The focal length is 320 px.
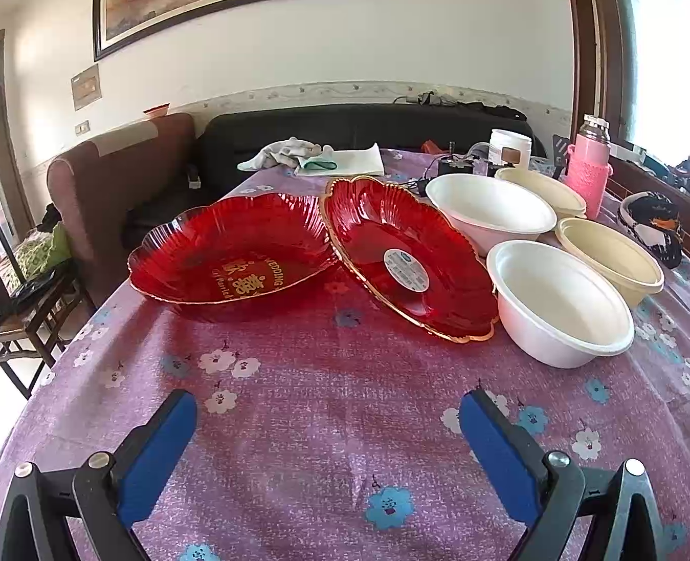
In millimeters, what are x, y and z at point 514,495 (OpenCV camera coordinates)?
(48, 57, 62)

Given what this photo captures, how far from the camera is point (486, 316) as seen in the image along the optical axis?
0.727ft

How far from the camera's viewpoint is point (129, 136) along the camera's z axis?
3.488 feet

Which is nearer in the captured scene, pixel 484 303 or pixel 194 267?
pixel 484 303

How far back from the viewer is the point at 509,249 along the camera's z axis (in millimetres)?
231

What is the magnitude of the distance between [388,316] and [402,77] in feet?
5.62

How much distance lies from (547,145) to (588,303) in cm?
194.3

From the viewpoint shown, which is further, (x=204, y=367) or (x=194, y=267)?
(x=194, y=267)

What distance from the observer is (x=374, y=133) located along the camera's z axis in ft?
4.70

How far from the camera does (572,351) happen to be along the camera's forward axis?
0.15 m

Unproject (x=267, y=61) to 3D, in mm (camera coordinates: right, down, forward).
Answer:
(-415, -1255, 1430)

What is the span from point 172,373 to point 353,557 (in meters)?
0.16

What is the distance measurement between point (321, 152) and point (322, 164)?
0.161 ft

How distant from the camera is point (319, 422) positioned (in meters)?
0.16

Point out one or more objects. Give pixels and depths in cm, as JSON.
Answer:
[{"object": "floral tabletop", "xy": [330, 390], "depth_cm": 18.2}]

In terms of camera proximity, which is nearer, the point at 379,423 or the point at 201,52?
the point at 379,423

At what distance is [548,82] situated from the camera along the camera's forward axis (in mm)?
1347

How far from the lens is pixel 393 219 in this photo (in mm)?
274
